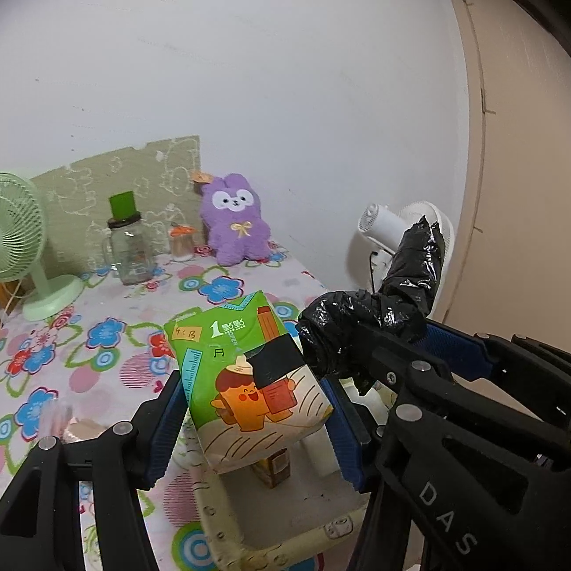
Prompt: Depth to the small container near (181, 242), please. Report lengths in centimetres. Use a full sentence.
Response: From where the picture was taken, the small container near (181, 242) is about 57.1 cm away.

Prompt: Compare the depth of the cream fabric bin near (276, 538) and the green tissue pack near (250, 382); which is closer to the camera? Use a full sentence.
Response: The cream fabric bin near (276, 538) and the green tissue pack near (250, 382) differ in depth, and the closer of them is the green tissue pack.

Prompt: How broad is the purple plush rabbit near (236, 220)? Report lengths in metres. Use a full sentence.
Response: Measured across, the purple plush rabbit near (236, 220) comes to 0.119 m.

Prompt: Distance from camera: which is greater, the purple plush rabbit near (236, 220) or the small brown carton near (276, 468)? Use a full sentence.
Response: Of the two, the purple plush rabbit near (236, 220) and the small brown carton near (276, 468), the farther is the purple plush rabbit.

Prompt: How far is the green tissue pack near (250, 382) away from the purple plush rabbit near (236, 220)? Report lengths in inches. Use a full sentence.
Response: A string stretched from the green tissue pack near (250, 382) to the purple plush rabbit near (236, 220) would measure 19.2 in.

